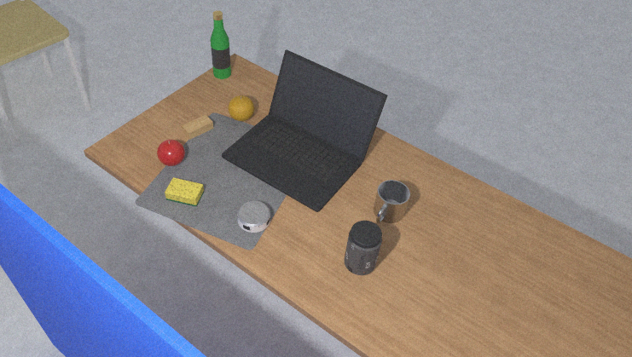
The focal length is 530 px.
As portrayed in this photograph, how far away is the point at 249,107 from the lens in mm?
1610

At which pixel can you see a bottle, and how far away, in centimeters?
(220, 48), 169.9 centimeters

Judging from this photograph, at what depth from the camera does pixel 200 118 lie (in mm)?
1611

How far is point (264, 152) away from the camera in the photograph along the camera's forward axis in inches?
61.11

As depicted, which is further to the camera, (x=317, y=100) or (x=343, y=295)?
(x=317, y=100)

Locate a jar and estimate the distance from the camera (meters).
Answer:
(362, 247), 1.222 meters

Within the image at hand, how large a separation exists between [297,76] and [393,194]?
0.452 meters

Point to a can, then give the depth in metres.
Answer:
(253,216), 1.361 metres

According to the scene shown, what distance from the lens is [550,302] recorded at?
1.295 metres

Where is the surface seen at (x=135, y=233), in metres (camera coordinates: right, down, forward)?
(-0.755, 0.228, 2.214)

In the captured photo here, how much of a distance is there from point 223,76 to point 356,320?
0.959 metres

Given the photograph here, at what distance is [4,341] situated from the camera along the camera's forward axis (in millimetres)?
1868

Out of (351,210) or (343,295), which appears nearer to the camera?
(343,295)

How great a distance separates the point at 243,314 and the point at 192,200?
29.72 inches

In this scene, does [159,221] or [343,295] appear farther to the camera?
[159,221]

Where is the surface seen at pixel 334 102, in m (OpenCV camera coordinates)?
(0.054, -0.219, 1.539)

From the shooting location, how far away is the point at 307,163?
1.532 m

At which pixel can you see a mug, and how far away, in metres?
(393,196), 1.463 metres

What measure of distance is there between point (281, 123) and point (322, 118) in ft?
0.468

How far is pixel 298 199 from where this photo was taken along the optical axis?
144.2 centimetres

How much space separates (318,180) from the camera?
149.1 cm
